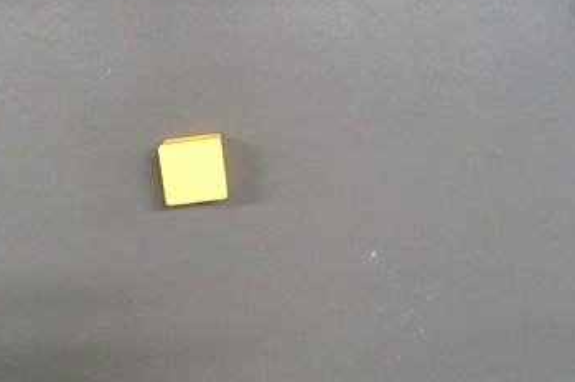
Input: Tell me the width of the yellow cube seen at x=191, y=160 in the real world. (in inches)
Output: 2.0in, roughly.
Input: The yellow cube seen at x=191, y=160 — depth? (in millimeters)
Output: I'd estimate 513mm.
